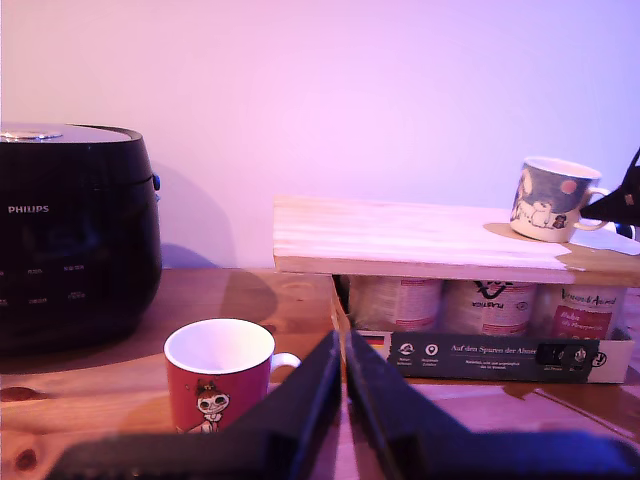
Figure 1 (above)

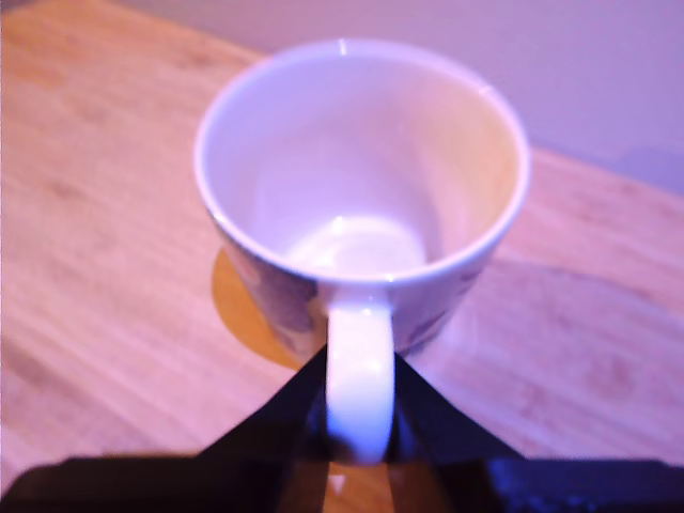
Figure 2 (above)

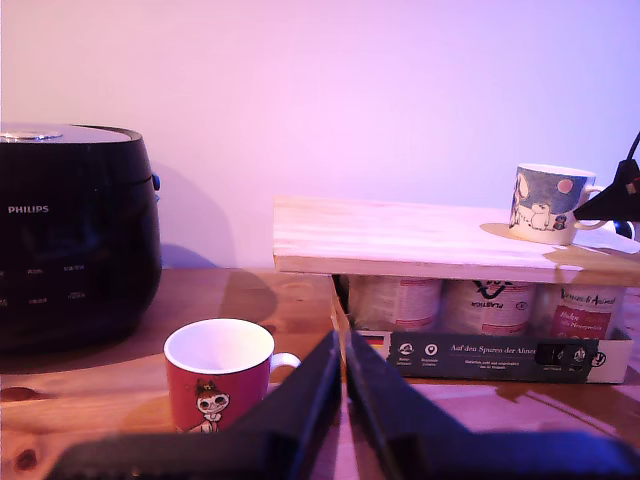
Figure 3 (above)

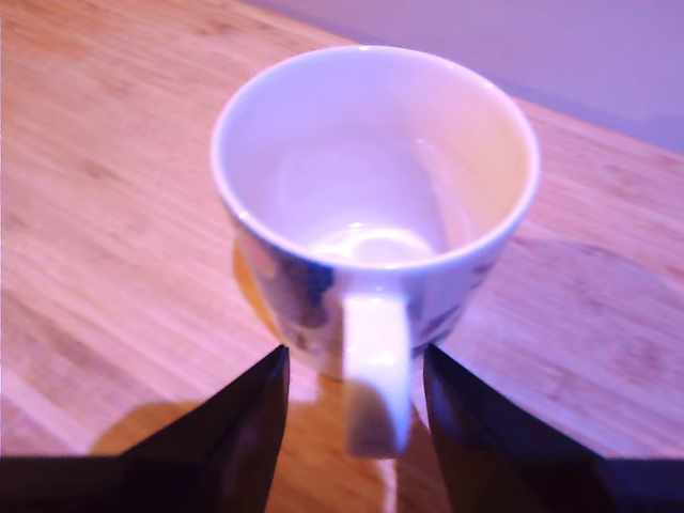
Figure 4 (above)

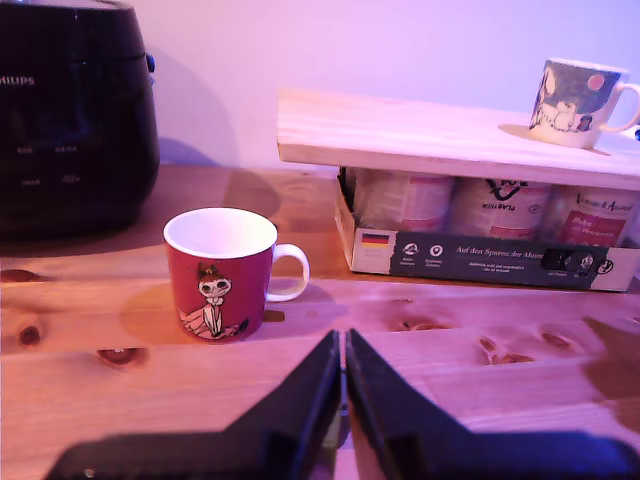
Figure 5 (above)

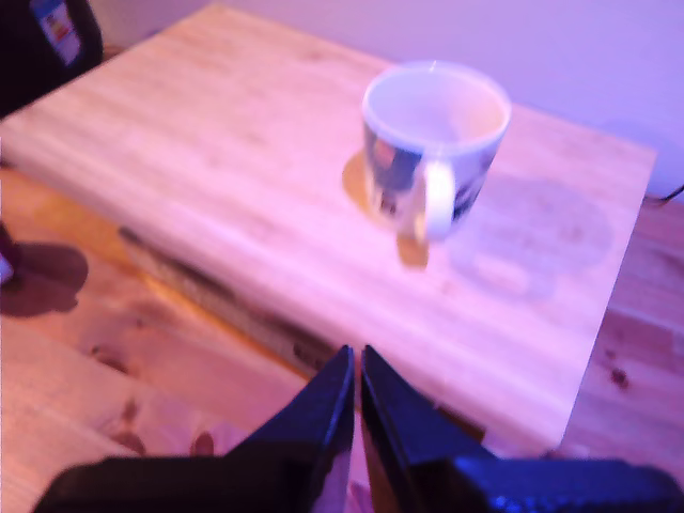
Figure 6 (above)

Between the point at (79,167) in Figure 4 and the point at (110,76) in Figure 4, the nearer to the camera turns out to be the point at (79,167) in Figure 4.
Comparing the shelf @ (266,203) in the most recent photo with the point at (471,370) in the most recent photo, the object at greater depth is the shelf @ (266,203) in the most recent photo.
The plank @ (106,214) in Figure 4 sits 22.3 centimeters from the camera.
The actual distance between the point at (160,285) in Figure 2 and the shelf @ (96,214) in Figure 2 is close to 5.6 centimeters.
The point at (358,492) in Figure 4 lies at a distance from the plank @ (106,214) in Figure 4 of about 16.2 centimeters.
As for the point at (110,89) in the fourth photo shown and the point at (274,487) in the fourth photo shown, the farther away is the point at (110,89) in the fourth photo shown.
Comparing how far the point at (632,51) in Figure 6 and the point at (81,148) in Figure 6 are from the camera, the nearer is the point at (81,148) in Figure 6.
